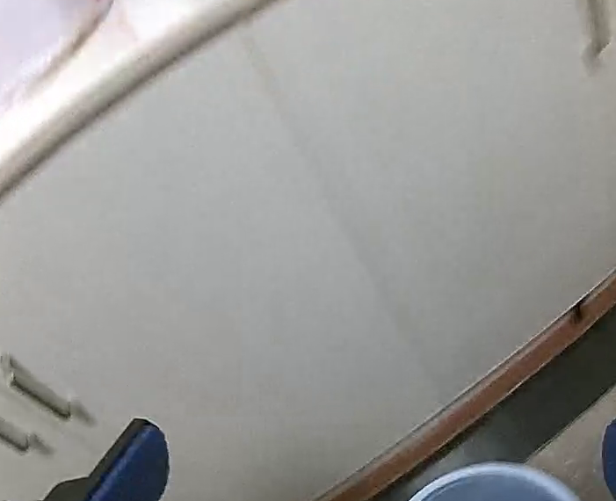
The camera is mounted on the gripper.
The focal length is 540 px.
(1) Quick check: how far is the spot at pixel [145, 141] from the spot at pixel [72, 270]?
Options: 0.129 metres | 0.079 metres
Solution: 0.129 metres
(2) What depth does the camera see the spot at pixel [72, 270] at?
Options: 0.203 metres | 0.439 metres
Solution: 0.439 metres
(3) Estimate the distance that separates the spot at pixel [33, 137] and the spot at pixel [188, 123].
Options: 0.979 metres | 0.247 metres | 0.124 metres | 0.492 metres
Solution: 0.124 metres
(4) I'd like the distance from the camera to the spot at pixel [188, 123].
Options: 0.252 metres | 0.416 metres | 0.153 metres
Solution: 0.416 metres
